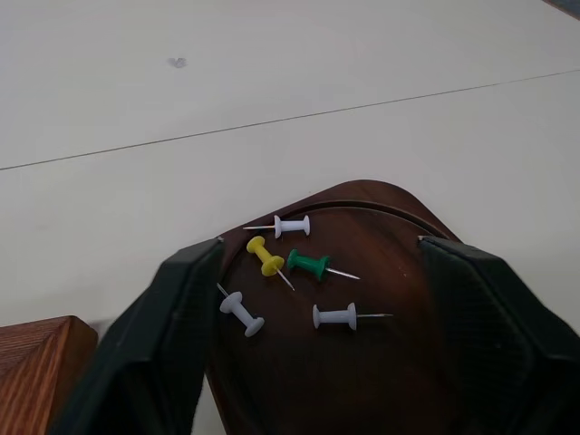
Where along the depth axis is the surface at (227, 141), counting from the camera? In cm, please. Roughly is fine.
20 cm.

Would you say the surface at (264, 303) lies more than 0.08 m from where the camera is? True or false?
True.

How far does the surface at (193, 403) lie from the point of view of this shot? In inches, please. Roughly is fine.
3 in.

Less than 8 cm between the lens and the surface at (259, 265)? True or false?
False.

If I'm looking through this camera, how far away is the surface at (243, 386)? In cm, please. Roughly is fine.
12 cm.

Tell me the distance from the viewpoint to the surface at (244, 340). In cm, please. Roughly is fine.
13 cm.

